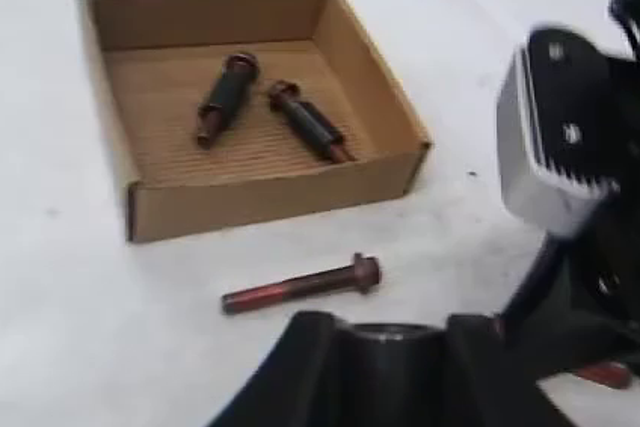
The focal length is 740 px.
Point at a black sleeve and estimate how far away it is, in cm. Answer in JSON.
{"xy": [387, 417], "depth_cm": 10.6}
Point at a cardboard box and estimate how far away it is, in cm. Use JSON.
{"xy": [273, 187], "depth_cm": 35.7}
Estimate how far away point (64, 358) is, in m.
0.302
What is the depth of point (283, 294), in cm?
34.0
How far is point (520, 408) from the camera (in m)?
0.087
